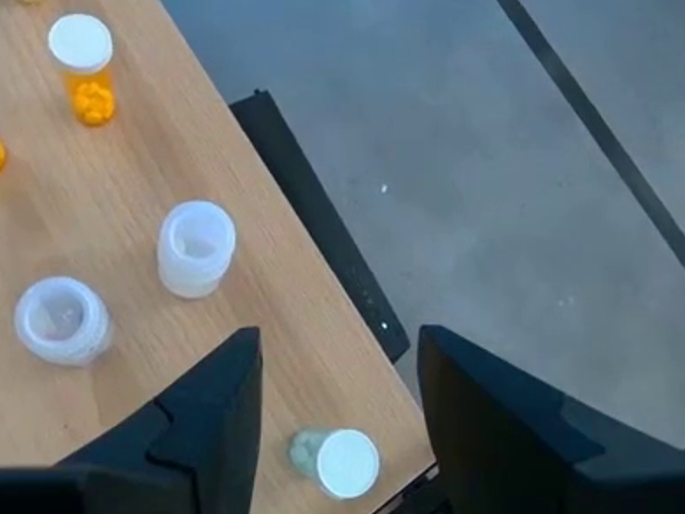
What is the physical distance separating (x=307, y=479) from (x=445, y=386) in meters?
0.214

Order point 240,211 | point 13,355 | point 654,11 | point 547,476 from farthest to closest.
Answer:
point 654,11 > point 240,211 > point 13,355 > point 547,476

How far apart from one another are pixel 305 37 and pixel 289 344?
1393 mm

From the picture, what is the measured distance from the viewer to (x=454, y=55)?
1.673 meters

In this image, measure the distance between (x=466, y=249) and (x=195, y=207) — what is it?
4.403 ft

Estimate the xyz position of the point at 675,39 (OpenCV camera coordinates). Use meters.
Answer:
(1.119, -0.736, 1.990)

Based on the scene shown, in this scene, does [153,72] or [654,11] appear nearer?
[153,72]

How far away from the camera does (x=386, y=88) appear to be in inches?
61.81

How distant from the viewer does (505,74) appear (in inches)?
67.49

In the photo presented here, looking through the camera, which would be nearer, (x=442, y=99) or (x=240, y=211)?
(x=240, y=211)

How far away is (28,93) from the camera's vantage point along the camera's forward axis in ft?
0.939

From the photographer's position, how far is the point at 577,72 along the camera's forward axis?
180.9 centimetres

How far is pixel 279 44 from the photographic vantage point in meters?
1.499

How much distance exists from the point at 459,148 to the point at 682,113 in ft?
2.791

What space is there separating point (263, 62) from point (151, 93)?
1244 millimetres

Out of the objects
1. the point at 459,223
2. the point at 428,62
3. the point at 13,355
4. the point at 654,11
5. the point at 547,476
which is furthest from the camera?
the point at 654,11

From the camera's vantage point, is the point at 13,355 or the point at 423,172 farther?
the point at 423,172

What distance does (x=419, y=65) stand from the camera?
1.624 m

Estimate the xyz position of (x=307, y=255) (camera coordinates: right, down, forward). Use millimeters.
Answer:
(-20, -1, 312)

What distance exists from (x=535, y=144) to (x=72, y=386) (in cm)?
162.6

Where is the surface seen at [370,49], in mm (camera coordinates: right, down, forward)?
(75, -579, 1587)

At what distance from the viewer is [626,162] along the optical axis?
177.5 centimetres

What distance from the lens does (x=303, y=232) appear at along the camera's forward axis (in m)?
0.315
